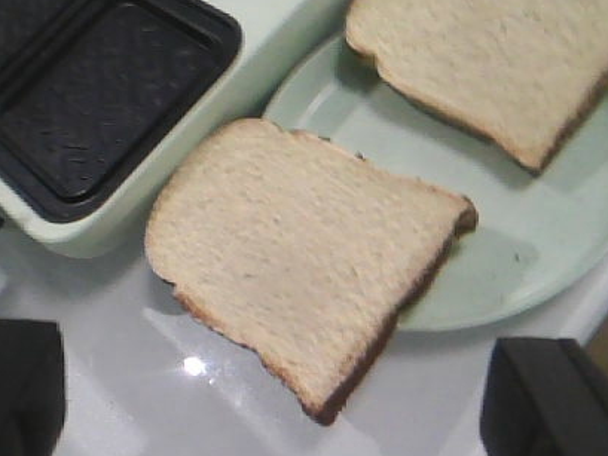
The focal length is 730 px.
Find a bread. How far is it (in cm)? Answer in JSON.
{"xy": [293, 245], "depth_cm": 32.8}
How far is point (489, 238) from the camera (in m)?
0.33
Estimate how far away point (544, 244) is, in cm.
31.7
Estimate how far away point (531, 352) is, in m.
0.10
